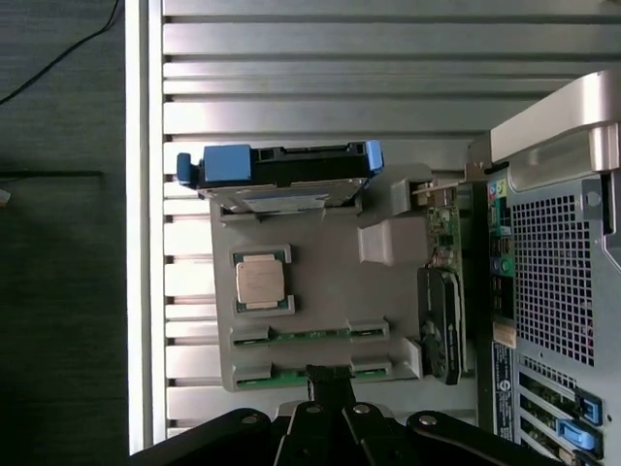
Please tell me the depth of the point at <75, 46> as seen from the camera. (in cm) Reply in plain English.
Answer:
From the viewpoint of this photo, the point at <75, 46> is 124.9 cm away.
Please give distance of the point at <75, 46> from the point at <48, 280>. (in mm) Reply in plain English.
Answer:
distance from the point at <75, 46> to the point at <48, 280> is roughly 772 mm
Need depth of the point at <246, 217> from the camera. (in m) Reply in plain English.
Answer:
The point at <246, 217> appears at a camera distance of 0.332 m.
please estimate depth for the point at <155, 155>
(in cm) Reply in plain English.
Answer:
The point at <155, 155> appears at a camera distance of 37.6 cm.
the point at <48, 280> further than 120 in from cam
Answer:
no
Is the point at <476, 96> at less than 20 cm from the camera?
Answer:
no
